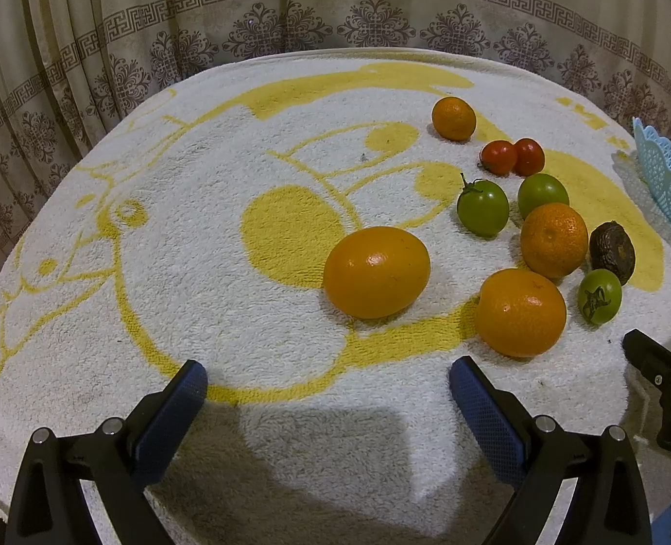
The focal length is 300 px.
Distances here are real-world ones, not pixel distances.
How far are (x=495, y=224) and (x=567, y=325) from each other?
0.217 ft

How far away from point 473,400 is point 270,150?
20.1 cm

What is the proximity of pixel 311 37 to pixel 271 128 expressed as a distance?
1.120ft

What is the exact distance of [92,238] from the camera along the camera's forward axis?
0.158 metres

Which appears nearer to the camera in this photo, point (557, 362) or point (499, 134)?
point (557, 362)

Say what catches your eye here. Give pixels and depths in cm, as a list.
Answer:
- tangerine (555, 239): 11.5 cm

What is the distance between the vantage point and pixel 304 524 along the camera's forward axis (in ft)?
0.248

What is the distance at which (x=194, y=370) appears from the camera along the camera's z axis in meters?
0.097

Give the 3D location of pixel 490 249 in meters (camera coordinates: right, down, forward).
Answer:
(0.083, -0.013, 0.146)

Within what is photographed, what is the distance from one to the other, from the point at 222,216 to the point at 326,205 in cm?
6.1

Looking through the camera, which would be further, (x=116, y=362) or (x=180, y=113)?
(x=180, y=113)

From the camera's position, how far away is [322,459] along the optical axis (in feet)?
0.300

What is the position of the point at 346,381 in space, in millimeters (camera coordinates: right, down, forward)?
(4, 42, 110)

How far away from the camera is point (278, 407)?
10.3 centimetres

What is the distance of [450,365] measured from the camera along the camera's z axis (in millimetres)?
112

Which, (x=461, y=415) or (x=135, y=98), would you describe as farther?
(x=135, y=98)

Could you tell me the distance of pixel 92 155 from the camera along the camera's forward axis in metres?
0.245

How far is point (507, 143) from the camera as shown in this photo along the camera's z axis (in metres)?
0.175
